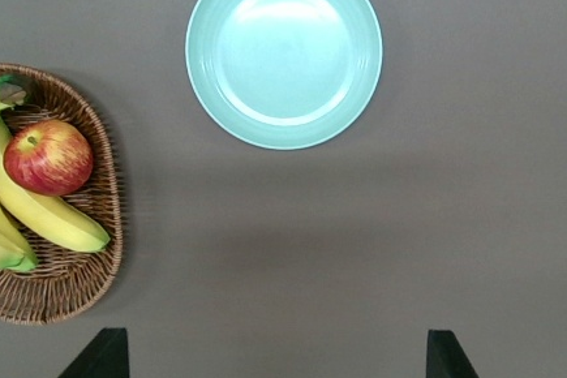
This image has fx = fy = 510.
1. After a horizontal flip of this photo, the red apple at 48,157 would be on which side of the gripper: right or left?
right
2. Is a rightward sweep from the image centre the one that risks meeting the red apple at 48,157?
no
